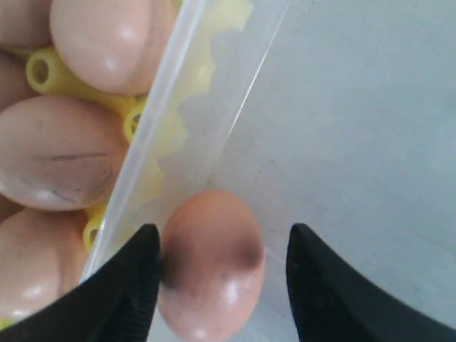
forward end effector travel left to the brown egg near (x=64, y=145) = 0.7 centimetres
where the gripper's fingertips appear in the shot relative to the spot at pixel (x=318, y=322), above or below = above
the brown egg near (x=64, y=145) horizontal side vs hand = left
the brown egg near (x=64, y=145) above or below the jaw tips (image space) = above
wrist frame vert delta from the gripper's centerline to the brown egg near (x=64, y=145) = up 3.5 centimetres
